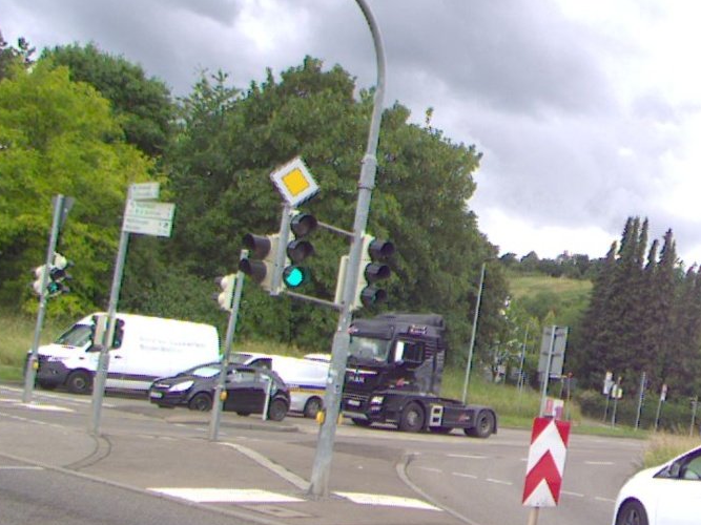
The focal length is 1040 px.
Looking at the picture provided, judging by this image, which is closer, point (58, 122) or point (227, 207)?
point (58, 122)

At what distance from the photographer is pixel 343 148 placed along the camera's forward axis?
206ft

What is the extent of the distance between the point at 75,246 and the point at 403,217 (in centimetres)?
1822

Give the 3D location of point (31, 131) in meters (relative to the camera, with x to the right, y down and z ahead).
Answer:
(-14.17, -5.55, 54.63)

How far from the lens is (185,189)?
63620mm

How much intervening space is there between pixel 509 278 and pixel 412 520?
62.3m

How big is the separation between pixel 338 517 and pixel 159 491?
1.98 meters

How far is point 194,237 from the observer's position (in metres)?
59.2

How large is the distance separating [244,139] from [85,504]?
52.4 m

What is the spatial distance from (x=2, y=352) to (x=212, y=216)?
1881cm

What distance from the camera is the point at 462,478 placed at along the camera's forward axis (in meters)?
18.9

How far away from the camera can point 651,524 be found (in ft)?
36.9

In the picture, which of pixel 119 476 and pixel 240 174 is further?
pixel 240 174

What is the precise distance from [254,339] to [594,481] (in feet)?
116

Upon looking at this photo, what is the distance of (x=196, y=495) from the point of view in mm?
11875

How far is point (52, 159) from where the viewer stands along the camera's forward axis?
53032 mm

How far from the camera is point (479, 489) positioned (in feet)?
56.8

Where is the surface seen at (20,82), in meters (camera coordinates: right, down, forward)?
(-14.52, -7.67, 54.56)

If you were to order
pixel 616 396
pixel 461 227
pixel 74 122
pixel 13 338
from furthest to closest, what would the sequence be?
pixel 616 396
pixel 461 227
pixel 74 122
pixel 13 338

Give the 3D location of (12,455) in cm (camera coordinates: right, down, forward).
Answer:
(-399, 231, 1383)

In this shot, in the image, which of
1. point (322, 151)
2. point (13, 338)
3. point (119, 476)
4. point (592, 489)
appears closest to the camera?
point (119, 476)

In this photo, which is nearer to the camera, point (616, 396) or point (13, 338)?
point (13, 338)

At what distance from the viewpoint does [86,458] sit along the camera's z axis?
14.4 meters
